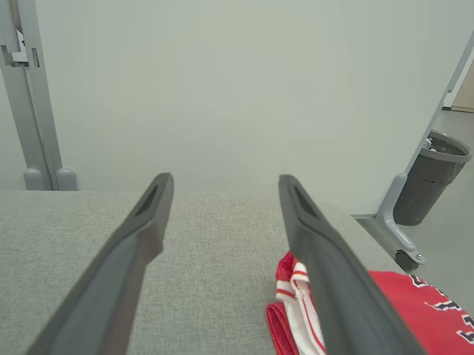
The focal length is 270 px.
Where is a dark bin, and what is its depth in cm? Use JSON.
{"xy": [439, 163], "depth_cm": 81.8}
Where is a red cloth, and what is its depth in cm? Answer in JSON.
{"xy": [277, 321], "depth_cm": 21.6}
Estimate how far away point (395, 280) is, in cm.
24.8
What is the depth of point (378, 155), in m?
0.765
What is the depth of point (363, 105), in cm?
67.3
